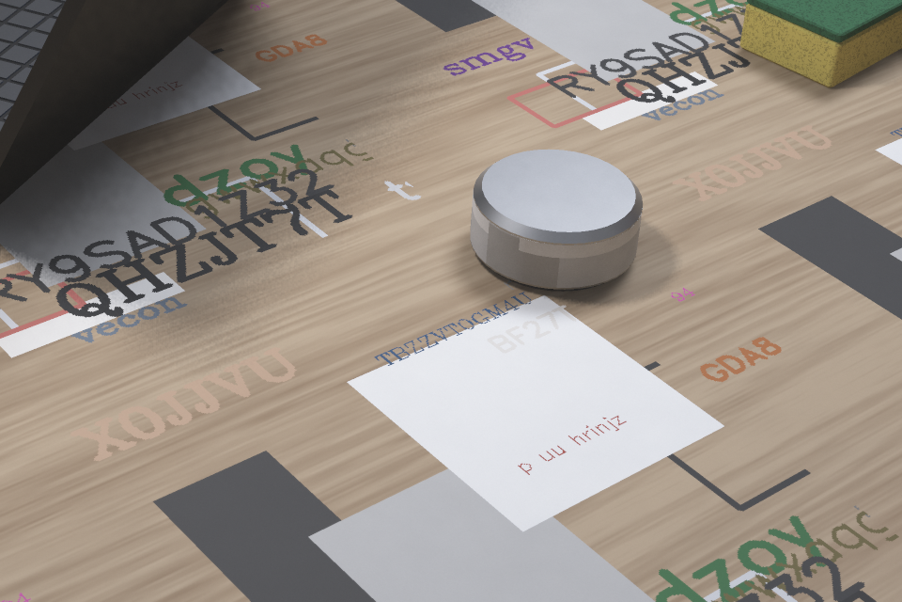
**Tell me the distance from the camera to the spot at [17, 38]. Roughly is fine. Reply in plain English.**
The depth at the spot at [17, 38] is 1102 mm.

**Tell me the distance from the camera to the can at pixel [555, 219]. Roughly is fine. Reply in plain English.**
The depth at the can at pixel [555, 219] is 938 mm.

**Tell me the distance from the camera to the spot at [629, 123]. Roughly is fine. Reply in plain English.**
The depth at the spot at [629, 123] is 1088 mm.

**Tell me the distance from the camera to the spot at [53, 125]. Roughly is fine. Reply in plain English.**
The depth at the spot at [53, 125] is 975 mm.

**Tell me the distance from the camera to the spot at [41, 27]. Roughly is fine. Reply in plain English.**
The depth at the spot at [41, 27] is 1113 mm.

